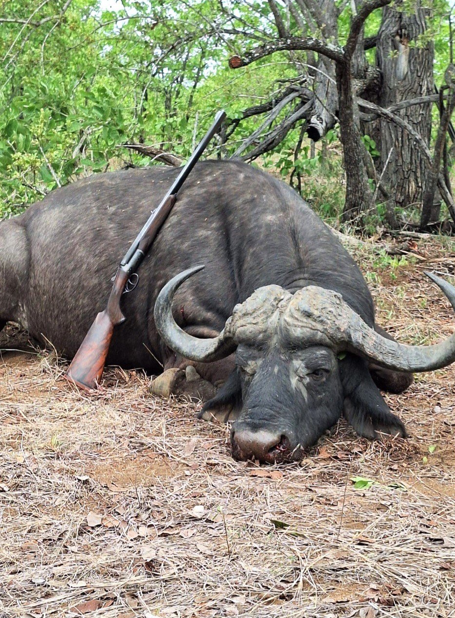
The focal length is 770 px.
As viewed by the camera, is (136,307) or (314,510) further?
(136,307)

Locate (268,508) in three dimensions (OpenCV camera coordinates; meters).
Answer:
(0.19, 0.95, 3.68)

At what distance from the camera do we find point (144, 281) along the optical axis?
6.19 meters

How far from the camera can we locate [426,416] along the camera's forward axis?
514 centimetres

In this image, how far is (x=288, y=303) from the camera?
4.59 m

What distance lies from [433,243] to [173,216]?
4.04 metres

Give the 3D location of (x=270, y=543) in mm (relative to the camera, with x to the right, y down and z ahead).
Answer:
(185, 1012, 3344)

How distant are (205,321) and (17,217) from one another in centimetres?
258

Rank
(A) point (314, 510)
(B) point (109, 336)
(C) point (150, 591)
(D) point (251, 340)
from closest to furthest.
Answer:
(C) point (150, 591), (A) point (314, 510), (D) point (251, 340), (B) point (109, 336)

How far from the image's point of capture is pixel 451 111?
8.49 meters

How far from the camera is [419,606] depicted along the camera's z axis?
2809 mm

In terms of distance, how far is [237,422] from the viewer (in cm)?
431

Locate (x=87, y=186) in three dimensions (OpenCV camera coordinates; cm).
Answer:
(-126, -111, 694)

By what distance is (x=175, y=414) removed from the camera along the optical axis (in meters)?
5.20

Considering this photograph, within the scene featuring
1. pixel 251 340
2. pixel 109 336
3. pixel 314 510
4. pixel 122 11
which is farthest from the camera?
pixel 122 11

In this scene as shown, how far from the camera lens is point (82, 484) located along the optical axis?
404cm

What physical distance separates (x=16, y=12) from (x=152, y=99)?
2.66 m

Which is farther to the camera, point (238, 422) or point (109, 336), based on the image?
point (109, 336)

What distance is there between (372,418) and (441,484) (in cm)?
74

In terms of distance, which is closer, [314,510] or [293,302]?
[314,510]

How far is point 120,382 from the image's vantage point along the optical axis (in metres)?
6.03

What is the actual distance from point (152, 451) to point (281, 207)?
2.17 m

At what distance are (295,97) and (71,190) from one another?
158 inches
